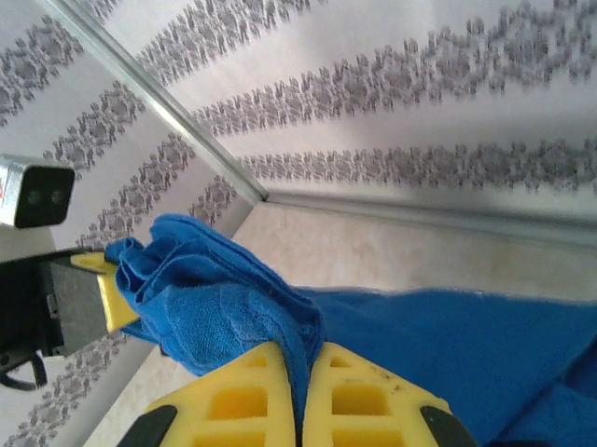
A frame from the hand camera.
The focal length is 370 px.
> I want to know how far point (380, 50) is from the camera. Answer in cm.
35.3 centimeters or so.
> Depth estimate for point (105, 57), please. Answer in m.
About 0.651 meters.
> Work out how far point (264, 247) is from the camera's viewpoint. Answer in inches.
28.2 inches, roughly.
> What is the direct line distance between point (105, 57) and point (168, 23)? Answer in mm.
It's about 211 millimeters.
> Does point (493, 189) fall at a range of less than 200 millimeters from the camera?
No.
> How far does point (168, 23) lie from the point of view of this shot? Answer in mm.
I'd say 515 millimeters.
